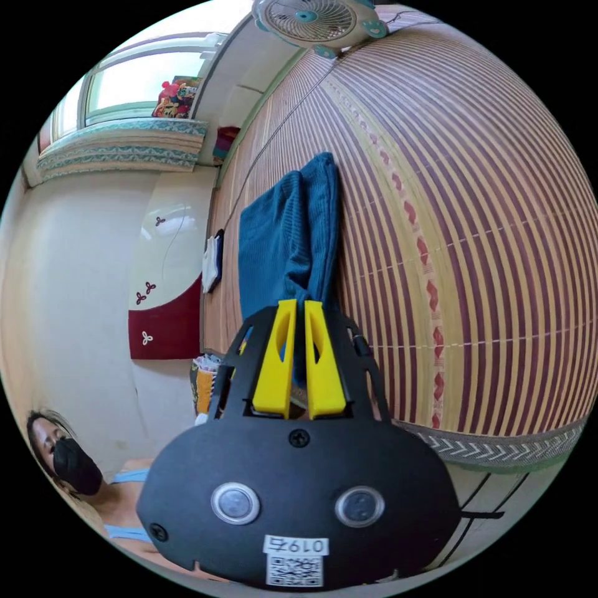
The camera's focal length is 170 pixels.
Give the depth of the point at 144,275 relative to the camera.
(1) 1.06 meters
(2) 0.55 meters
(1)
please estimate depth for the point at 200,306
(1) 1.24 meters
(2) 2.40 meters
(1)
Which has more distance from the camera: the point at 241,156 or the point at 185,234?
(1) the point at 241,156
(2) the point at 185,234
(2)
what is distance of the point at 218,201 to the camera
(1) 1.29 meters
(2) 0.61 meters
(1)
